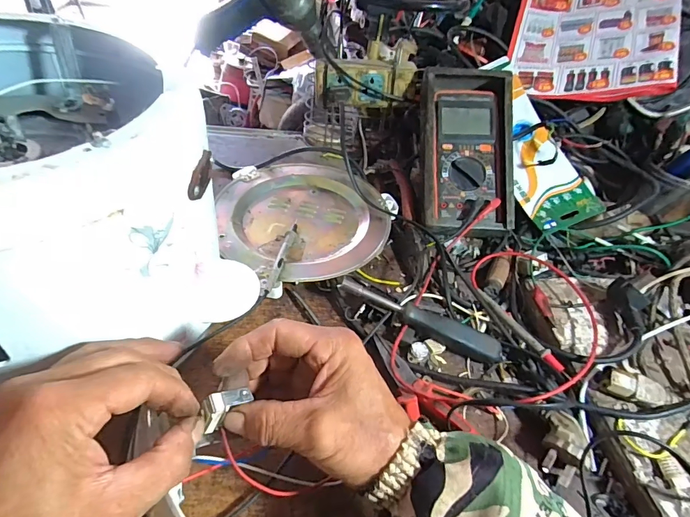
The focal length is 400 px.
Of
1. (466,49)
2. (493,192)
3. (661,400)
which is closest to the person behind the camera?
(661,400)

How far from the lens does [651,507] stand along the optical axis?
0.979 ft

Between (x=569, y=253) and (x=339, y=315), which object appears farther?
(x=569, y=253)

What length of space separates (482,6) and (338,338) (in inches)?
26.10

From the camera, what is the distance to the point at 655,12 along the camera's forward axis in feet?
1.937

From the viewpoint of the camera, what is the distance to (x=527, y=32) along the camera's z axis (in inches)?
25.50

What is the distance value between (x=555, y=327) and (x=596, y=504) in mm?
152

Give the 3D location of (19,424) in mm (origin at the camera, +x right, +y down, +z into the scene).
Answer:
(-135, 69, 168)

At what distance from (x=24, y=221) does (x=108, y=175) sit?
0.143ft

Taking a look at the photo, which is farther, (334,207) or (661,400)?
(334,207)

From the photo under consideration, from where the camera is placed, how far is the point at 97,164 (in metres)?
0.209

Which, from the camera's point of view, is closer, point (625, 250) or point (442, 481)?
point (442, 481)

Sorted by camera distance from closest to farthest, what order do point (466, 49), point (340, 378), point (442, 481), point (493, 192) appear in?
1. point (442, 481)
2. point (340, 378)
3. point (493, 192)
4. point (466, 49)

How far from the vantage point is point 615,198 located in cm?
59.9

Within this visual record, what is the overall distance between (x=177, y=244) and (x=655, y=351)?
17.91 inches

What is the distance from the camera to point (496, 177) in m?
0.501

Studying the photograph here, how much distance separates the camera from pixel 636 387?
345mm

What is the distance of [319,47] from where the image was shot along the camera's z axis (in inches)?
21.56

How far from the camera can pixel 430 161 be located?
1.614 ft

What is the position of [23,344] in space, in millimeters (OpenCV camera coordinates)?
(-187, 50, 236)

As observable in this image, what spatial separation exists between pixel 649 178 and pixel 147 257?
0.610m

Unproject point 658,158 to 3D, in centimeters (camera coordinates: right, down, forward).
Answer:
(41.9, -13.4, 54.0)

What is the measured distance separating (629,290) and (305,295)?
1.089 feet
